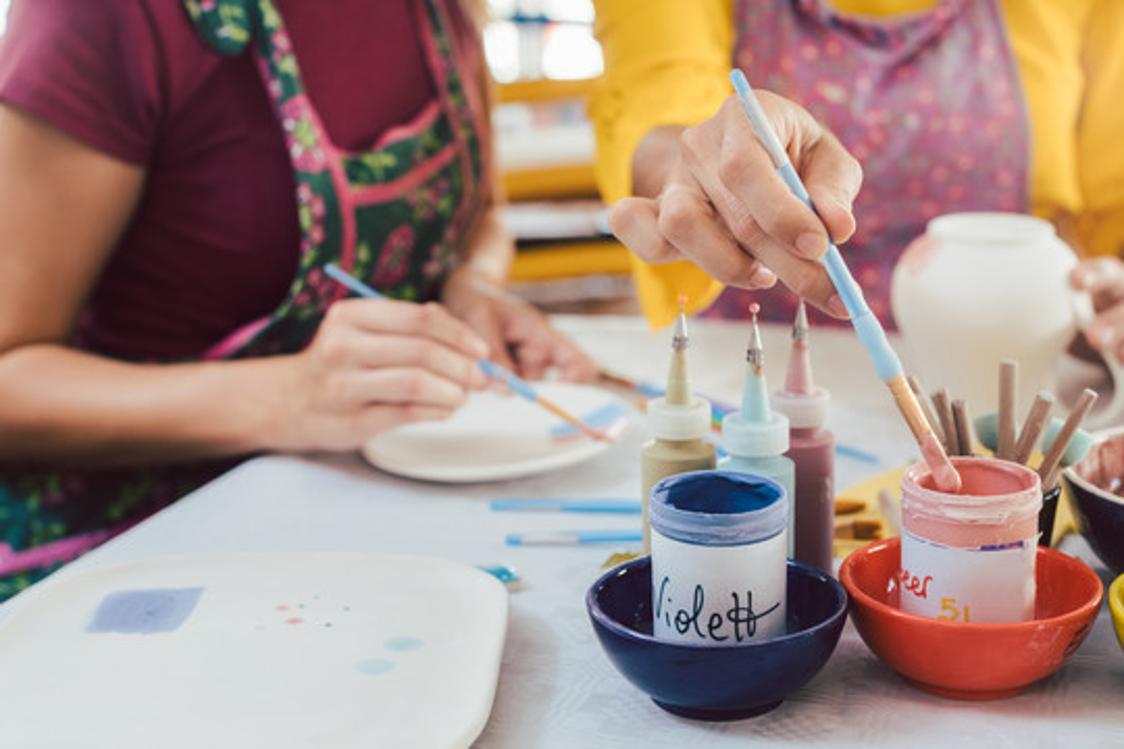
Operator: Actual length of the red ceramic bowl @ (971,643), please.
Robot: approximately 3.8 in
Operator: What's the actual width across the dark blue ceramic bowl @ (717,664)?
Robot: approximately 3.8 in
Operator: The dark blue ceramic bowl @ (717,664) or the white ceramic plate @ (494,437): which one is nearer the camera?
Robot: the dark blue ceramic bowl
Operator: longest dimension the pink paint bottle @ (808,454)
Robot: approximately 4.9 in
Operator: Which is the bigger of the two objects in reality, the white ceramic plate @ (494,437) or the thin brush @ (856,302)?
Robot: the thin brush
